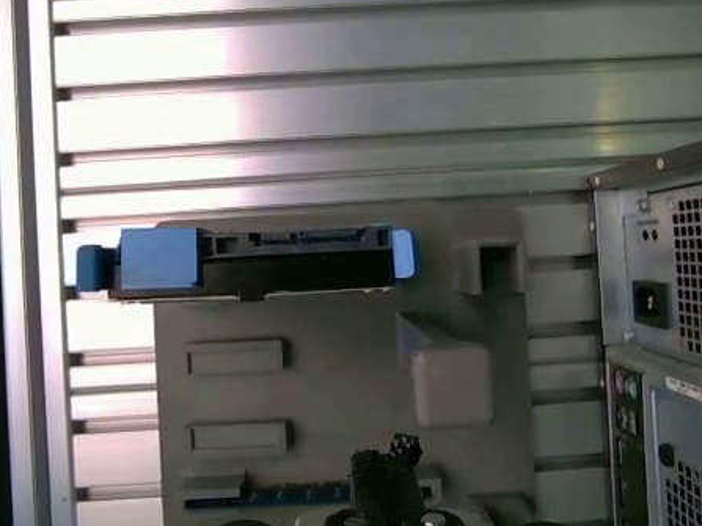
The spot at <522, 493>: less than 50 centimetres from camera? Reply YES or NO. YES
From the camera's point of view, is the spot at <588, 76> more than 50 centimetres away? Reply YES or NO. NO
Taking depth into account, what's the distance between the spot at <151, 146> and the spot at <522, 493>? Round it. Spell it out. Thirty centimetres
The spot at <548, 314> is how far from the spot at <274, 159>? Round it. Spell it out. Nineteen centimetres
Find the depth of the spot at <151, 146>. Round it. Spell it out. Thirty-seven centimetres
Kindly provide the distance between the spot at <318, 335> and the spot at <588, 76>. Round it. Spell it out. Twenty-three centimetres
